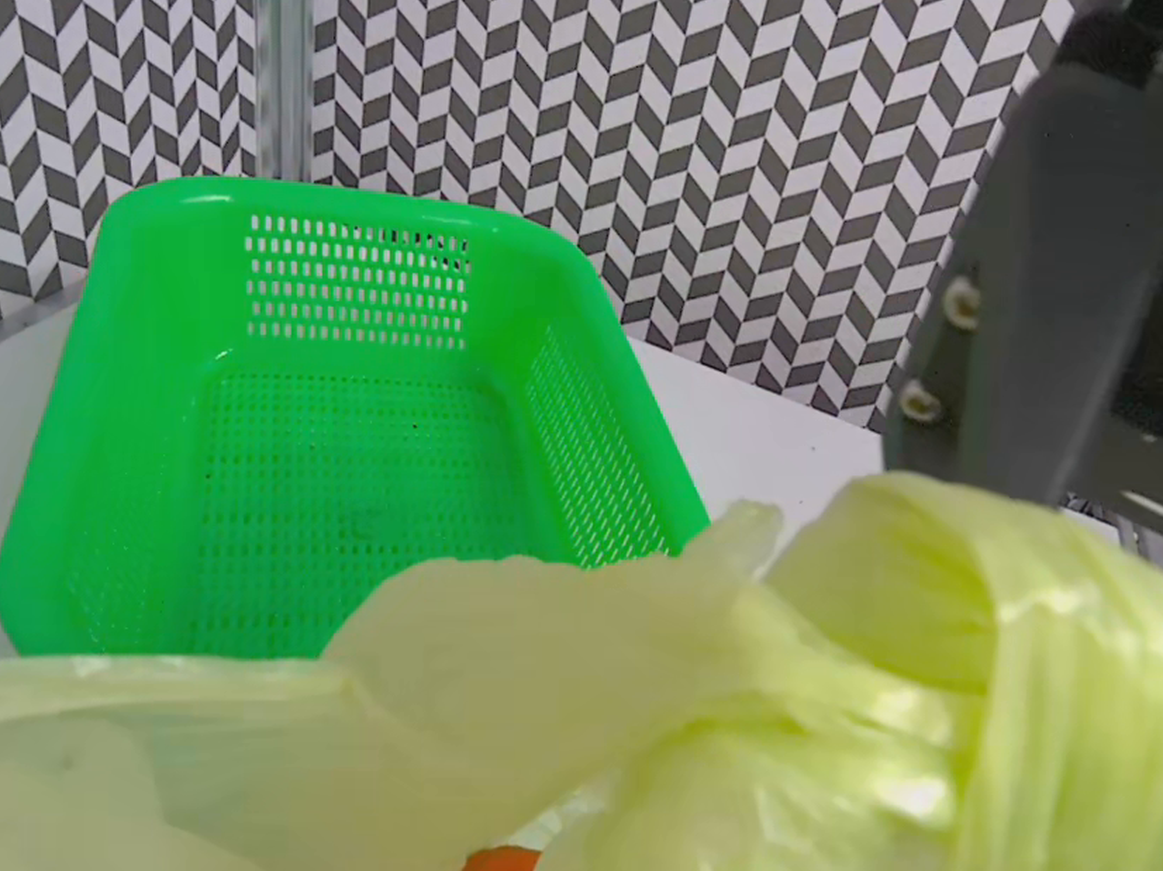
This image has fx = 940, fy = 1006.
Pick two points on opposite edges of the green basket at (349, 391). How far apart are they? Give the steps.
Real span ≈ 26.3 cm
Edges: (46, 415), (664, 423)
Span in pixels = sqrt((664 - 46)^2 + (423 - 415)^2) = 618 px
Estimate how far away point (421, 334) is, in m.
0.606
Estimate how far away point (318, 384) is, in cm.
57.8
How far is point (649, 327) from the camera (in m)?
0.785
